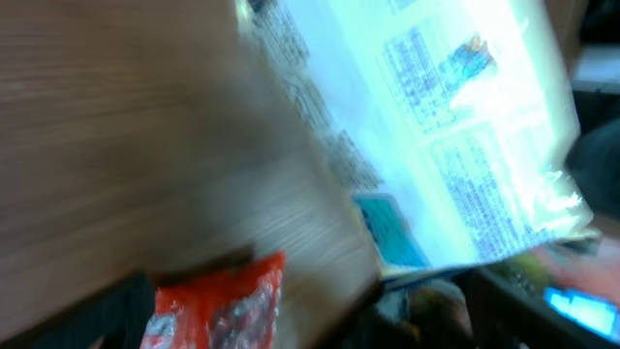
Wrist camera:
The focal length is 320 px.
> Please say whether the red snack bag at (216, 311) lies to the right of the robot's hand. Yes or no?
No.
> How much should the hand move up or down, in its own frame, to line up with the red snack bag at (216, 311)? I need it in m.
0.138 down
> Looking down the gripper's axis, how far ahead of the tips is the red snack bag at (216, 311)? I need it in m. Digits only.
0.108
